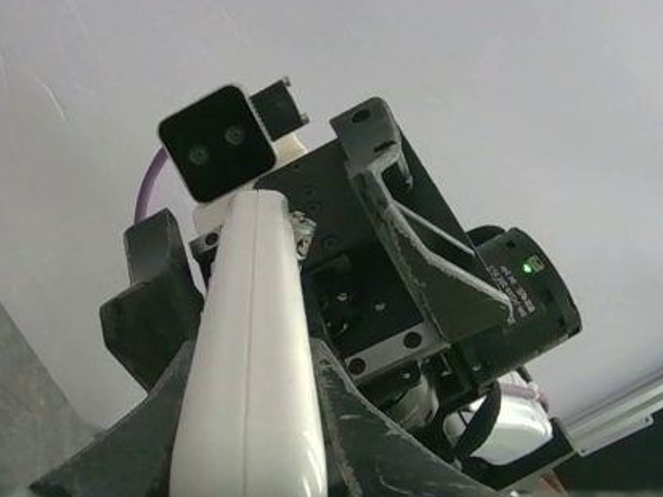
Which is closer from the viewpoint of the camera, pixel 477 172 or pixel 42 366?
pixel 42 366

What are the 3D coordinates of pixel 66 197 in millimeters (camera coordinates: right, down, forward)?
(-299, -57, 758)

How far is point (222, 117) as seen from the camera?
0.296 metres

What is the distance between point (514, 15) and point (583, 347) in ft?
1.332

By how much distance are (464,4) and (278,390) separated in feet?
2.495

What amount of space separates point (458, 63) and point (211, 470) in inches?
30.17

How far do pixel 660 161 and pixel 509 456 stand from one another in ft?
1.558

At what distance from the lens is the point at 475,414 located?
41.8 centimetres

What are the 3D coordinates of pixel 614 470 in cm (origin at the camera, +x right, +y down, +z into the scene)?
(40.3, 32.1, 102.9)

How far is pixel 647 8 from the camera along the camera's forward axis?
0.806 meters

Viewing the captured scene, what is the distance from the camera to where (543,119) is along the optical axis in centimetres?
81.7

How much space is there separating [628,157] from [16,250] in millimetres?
713

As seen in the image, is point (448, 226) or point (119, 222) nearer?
point (448, 226)

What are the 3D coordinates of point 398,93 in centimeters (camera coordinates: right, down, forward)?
(7.3, -17.2, 78.9)

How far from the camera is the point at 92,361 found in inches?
31.43

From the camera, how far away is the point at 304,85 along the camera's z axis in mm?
773

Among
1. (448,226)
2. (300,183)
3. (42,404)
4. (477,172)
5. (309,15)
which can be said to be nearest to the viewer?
(448,226)

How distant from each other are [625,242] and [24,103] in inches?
28.05

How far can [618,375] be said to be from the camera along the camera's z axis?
2.966ft

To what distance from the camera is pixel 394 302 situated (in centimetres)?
25.5

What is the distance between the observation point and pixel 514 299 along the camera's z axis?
0.990ft

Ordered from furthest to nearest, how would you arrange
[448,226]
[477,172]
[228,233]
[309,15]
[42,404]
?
[477,172] > [309,15] > [42,404] > [448,226] > [228,233]

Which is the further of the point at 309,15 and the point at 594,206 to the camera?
the point at 594,206
